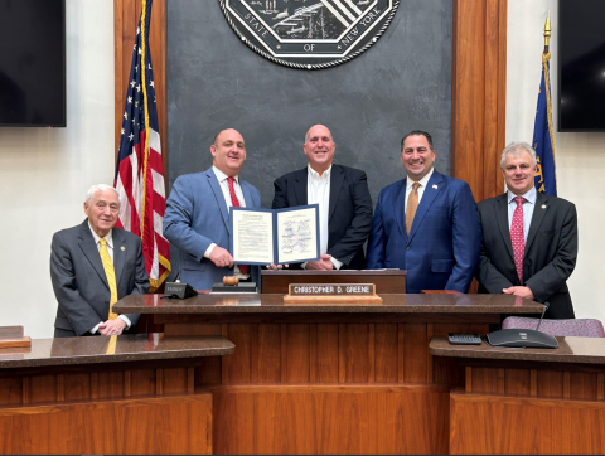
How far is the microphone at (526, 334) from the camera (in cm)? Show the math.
Edges: (486, 335), (557, 346)
True span across the line of sight: about 29.7 cm
Apparent span = sqrt((557 - 486)^2 + (346 - 335)^2) = 72 px
Focal length: about 570 px
Depth = focal length * true span / apparent span = 570 * 29.7 / 72 = 235.1 cm
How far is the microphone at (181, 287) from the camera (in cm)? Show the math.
Edges: (163, 292), (197, 292)
True span across the line of sight: about 16.2 cm
Apparent span = 197 - 163 = 34 px
Depth = focal length * true span / apparent span = 570 * 16.2 / 34 = 271.6 cm
